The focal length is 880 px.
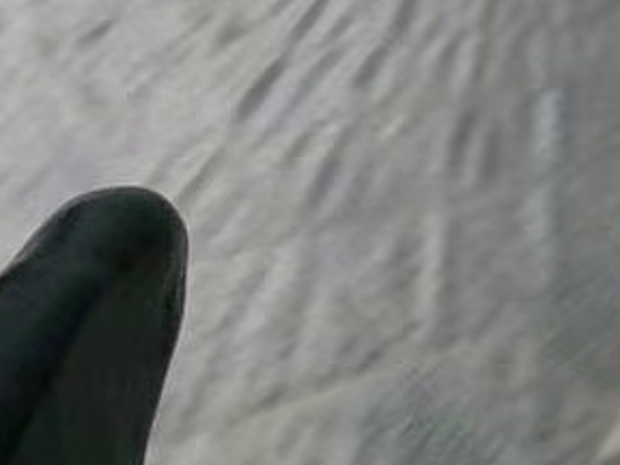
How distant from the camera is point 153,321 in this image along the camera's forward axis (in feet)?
0.309

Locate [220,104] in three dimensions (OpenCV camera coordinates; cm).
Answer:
(-5.7, -8.5, 58.7)

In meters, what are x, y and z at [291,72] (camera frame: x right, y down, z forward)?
(-0.011, -0.116, 0.636)

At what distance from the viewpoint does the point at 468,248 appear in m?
0.507

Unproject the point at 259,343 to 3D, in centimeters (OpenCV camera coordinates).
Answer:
(-2.2, 5.2, 42.5)

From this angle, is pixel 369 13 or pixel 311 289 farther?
pixel 369 13

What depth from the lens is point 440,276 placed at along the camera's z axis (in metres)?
0.482

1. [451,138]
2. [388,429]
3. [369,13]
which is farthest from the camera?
[369,13]

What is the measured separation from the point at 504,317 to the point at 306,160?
16.5cm

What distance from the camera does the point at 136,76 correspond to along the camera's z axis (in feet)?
1.971

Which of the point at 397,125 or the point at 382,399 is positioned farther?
the point at 397,125

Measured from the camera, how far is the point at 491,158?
1.929 ft

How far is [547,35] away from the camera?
2.507ft

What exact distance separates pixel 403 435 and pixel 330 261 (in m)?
0.118

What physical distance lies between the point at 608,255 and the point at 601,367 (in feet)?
0.330

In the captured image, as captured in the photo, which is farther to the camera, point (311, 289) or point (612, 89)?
point (612, 89)

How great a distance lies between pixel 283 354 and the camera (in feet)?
1.386

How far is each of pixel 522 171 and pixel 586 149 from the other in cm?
7.0

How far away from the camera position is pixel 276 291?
0.455 m

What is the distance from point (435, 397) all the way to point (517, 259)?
0.126 metres

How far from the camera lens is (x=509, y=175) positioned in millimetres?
574

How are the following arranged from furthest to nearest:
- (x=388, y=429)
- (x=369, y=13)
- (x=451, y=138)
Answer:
(x=369, y=13)
(x=451, y=138)
(x=388, y=429)

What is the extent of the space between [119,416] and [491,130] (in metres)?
0.561
